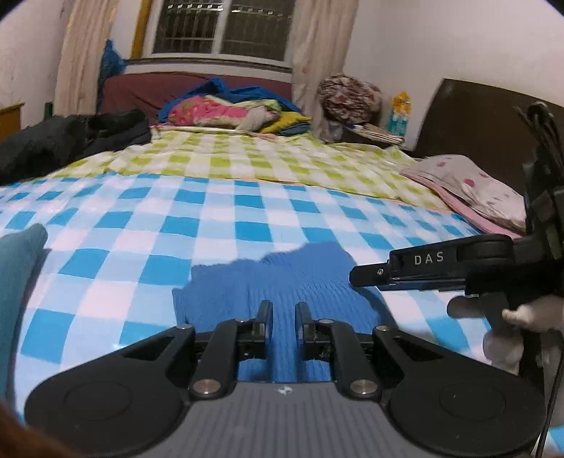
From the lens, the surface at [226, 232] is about 39.3 centimeters away.
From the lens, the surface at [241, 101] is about 176.1 centimeters away.
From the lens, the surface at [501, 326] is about 12.7 centimeters away.
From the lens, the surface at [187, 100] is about 166.5 centimeters away.
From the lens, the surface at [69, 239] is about 29.2 centimeters away.
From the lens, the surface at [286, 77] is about 200.1 centimeters away.
